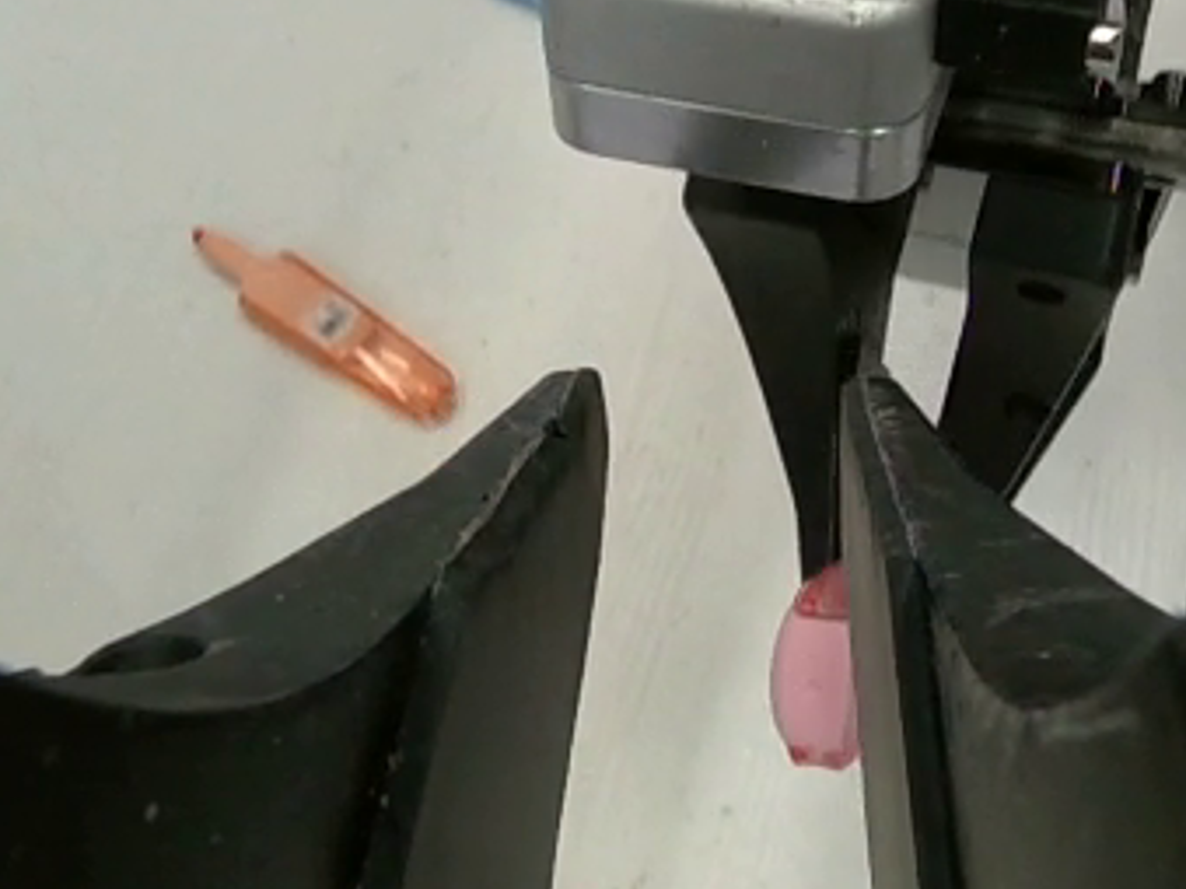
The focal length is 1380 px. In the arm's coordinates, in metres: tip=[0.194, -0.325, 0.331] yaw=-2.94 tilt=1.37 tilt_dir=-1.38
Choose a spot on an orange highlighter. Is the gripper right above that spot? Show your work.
Orange highlighter: pixel (292, 299)
Spot straight below the gripper: (705, 776)
Gap right in the picture: about -0.150 m
Gap up in the picture: about 0.154 m
Picture right, in the arm's axes = (cos(yaw), sin(yaw)) = (cos(-2.94), sin(-2.94)) = (-0.980, -0.200)
Picture up, in the arm's axes = (-sin(yaw), cos(yaw)) = (0.200, -0.980)
Move = gap right * picture right + gap up * picture up = -0.150 * (-0.980, -0.200) + 0.154 * (0.200, -0.980) = (0.178, -0.121) m
New position = tip + move = (0.194, -0.325) + (0.178, -0.121) = (0.372, -0.446) m
Distance to move = sqrt(0.178^2 + (-0.121)^2) = 0.215 m
Lined up (within 0.02 m)? 0.215 >= 0.02, so no
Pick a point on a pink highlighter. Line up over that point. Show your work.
Pink highlighter: pixel (813, 659)
Spot straight below the gripper: (705, 776)
Gap right in the picture: about 0.014 m
Gap up in the picture: about -0.014 m, after correcting for the viewing angle (in raw pixels, the point is above the landing spot)
Picture right, in the arm's axes = (cos(yaw), sin(yaw)) = (cos(-2.94), sin(-2.94)) = (-0.980, -0.200)
Picture up, in the arm's axes = (-sin(yaw), cos(yaw)) = (0.200, -0.980)
Move = gap right * picture right + gap up * picture up = 0.014 * (-0.980, -0.200) + (-0.014) * (0.200, -0.980) = (-0.017, 0.011) m
New position = tip + move = (0.194, -0.325) + (-0.017, 0.011) = (0.177, -0.314) m
Distance to move = sqrt((-0.017)^2 + 0.011^2) = 0.02025 m
Lined up before the move (within 0.02 m)? 0.02025 >= 0.02, so no
